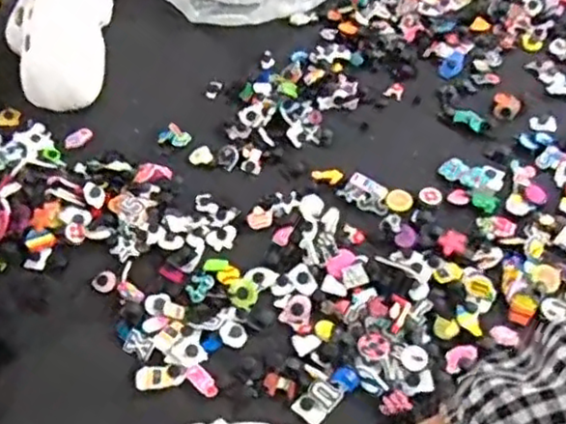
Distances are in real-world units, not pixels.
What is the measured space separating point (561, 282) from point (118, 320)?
0.400 metres

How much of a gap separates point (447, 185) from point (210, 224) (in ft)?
0.801

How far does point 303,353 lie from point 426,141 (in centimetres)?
28.1

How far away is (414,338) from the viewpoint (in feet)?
1.985

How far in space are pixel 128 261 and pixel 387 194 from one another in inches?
10.49

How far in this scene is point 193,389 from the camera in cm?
58.0

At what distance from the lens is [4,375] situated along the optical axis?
1.933ft

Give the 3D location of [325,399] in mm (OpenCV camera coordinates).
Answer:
(35, 154, 570)

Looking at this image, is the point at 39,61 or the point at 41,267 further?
the point at 39,61

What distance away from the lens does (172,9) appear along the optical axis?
89.5 centimetres

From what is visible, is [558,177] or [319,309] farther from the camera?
[558,177]

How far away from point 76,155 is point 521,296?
48.0 centimetres

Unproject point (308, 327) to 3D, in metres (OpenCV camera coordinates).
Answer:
(0.022, 0.102, 0.609)

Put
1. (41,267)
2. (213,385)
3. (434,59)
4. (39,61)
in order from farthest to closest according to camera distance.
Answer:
(434,59) → (39,61) → (41,267) → (213,385)

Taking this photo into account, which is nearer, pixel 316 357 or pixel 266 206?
pixel 316 357

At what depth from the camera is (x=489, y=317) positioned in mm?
612

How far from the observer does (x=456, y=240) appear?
65.8 centimetres

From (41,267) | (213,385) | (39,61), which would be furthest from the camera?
(39,61)

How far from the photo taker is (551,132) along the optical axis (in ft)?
2.443

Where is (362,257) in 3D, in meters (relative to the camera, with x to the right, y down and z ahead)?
(0.074, 0.043, 0.651)

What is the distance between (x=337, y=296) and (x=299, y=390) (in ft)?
0.313

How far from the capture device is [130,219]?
68.2cm

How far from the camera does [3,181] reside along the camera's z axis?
2.284ft
